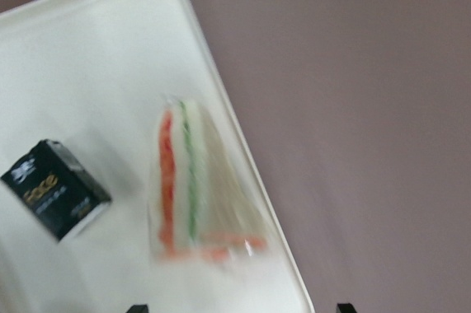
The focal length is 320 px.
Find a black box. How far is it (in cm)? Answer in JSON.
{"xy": [54, 189], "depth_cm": 26.4}
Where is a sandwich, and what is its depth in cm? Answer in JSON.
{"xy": [196, 190], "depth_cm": 24.1}
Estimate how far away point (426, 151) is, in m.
0.307
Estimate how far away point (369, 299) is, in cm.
31.1
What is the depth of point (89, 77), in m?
0.290
